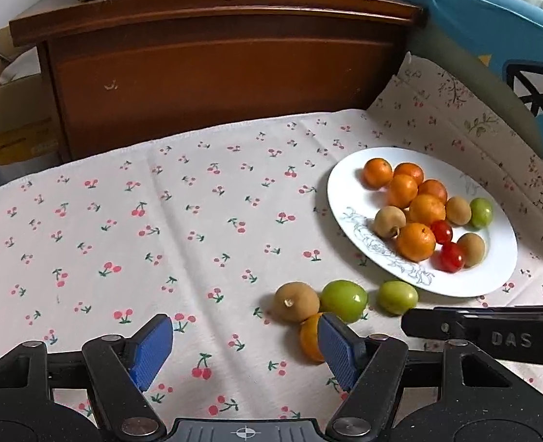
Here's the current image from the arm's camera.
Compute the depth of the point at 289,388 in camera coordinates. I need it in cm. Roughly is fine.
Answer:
21 cm
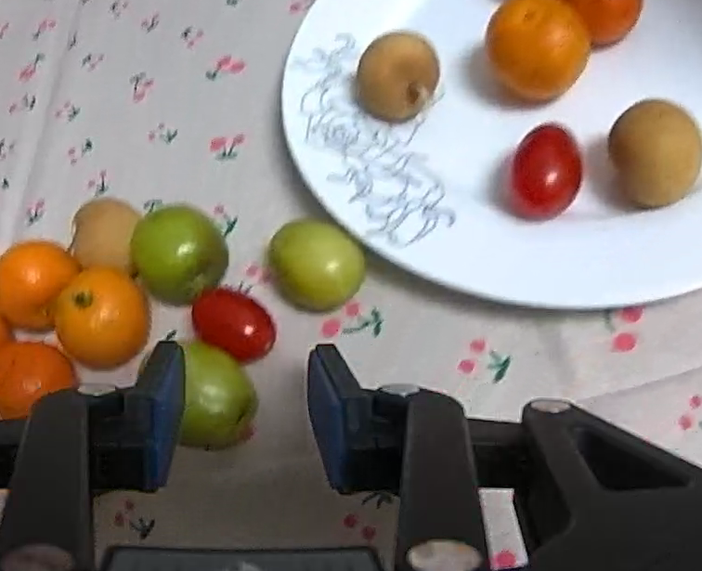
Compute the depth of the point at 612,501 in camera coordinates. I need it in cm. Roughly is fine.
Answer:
7 cm
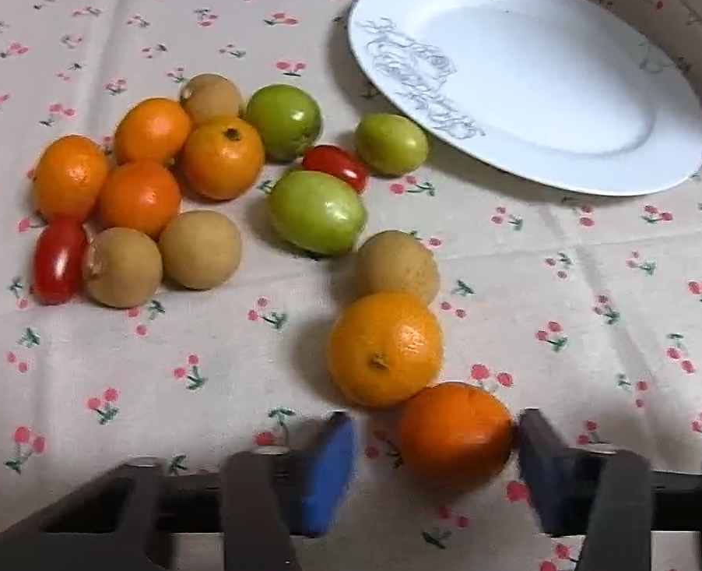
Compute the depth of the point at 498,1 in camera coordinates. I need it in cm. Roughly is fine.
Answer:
33 cm
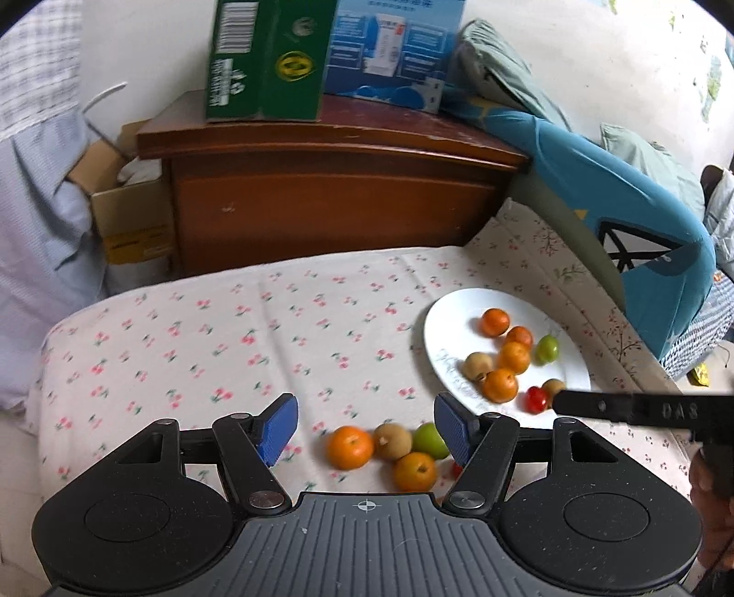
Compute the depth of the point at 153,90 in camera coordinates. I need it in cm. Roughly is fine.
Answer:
49 cm
